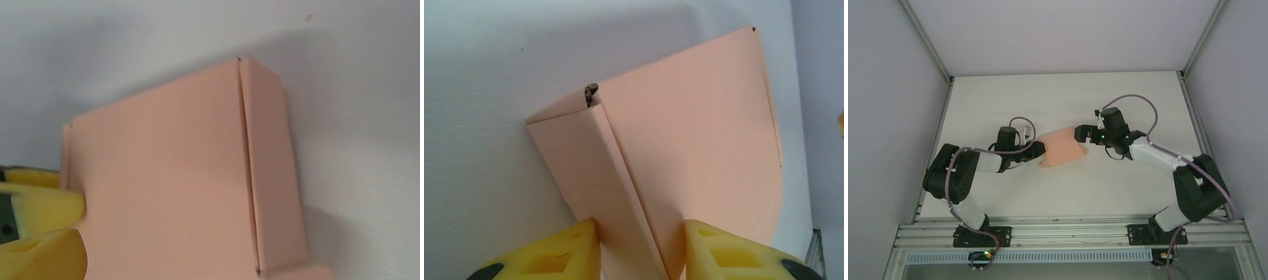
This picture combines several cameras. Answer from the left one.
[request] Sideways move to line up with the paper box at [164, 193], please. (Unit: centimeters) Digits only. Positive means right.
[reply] -4.8
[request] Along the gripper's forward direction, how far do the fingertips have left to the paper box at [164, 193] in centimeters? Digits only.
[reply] 7.6
